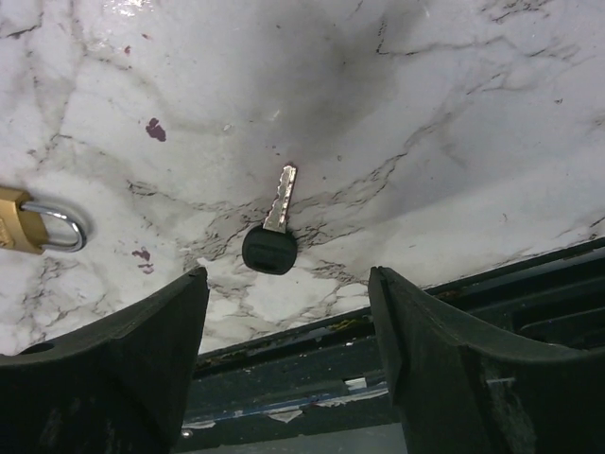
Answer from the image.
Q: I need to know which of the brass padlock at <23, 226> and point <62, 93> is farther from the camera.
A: the brass padlock at <23, 226>
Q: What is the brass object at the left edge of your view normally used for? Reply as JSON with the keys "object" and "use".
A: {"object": "padlock", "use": "locking things such as gates, lockers or boxes"}
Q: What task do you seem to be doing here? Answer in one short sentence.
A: I seem to be getting ready to pick up the key.
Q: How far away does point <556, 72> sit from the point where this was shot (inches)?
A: 4.7 in
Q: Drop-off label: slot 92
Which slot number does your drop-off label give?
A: Slot 92
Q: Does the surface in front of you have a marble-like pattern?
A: Yes, it looks like marble.
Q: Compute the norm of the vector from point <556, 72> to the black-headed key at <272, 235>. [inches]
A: 4.9 in
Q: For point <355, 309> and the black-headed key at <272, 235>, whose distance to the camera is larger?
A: point <355, 309>
